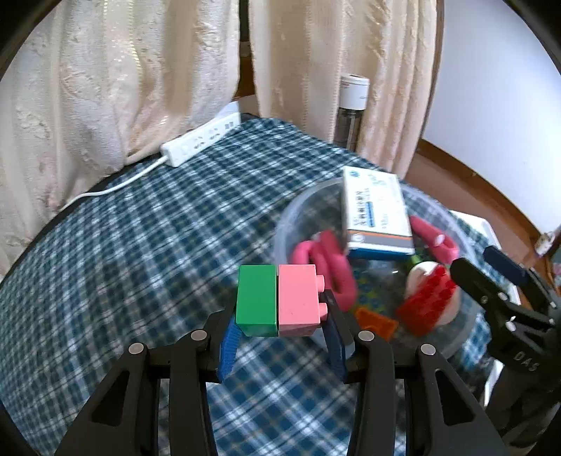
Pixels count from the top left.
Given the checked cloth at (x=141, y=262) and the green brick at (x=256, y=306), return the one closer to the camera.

Closer: the green brick

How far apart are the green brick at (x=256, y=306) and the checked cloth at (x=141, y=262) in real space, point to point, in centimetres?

Estimated: 19.2 cm.

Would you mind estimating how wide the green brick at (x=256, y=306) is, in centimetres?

About 1.9 cm across.

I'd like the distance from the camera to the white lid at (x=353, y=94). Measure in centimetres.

I'd say 46.5 cm.

